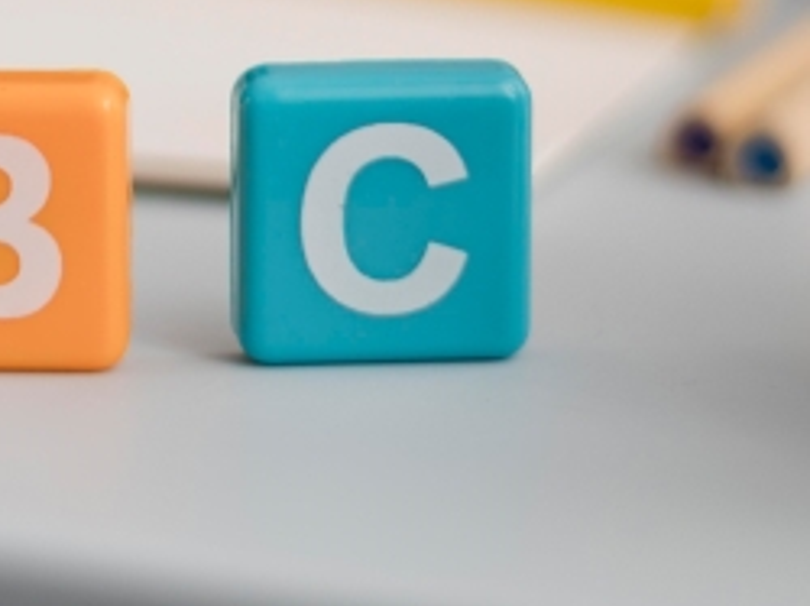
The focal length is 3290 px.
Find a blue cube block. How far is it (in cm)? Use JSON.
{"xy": [380, 212], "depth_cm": 37.4}
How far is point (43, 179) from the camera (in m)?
0.37
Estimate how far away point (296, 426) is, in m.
0.36
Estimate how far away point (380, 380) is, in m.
0.37
